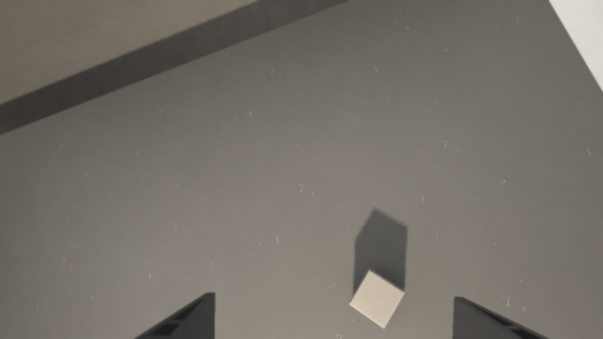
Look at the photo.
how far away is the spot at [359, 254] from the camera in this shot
42.6 cm

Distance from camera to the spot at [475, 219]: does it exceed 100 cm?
No

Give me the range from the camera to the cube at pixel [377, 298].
37.0 cm

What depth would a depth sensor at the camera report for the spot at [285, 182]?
47.3 cm

